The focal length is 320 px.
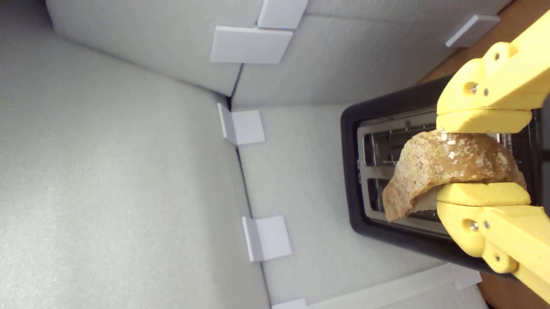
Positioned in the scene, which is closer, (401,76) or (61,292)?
(61,292)

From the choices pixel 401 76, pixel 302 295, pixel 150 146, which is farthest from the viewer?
pixel 401 76

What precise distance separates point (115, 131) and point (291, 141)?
0.384 metres

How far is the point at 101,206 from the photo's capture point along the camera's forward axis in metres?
0.379

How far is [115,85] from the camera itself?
48.2 cm

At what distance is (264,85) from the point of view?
66.4 centimetres

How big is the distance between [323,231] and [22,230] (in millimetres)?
507

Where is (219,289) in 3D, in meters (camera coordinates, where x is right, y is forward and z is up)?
(-0.067, 0.457, -0.182)

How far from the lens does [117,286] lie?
1.144 feet

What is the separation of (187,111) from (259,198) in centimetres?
22.5

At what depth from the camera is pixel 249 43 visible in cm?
53.8

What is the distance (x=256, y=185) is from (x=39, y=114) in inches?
15.54

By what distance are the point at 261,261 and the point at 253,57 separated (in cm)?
37.6

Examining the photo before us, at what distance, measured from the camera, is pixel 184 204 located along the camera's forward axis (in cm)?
46.8

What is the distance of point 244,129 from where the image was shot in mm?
702

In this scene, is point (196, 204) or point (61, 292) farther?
point (196, 204)

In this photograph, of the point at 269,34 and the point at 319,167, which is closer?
the point at 269,34

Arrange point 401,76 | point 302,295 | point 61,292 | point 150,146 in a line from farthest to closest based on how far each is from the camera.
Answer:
point 401,76
point 302,295
point 150,146
point 61,292

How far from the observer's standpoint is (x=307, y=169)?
0.709 meters

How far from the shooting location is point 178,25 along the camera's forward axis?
48.3 centimetres

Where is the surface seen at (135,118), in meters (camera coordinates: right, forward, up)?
(-0.192, 0.477, 0.061)

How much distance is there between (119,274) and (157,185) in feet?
0.425

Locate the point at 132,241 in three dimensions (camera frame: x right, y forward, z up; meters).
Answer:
(-0.159, 0.385, -0.097)
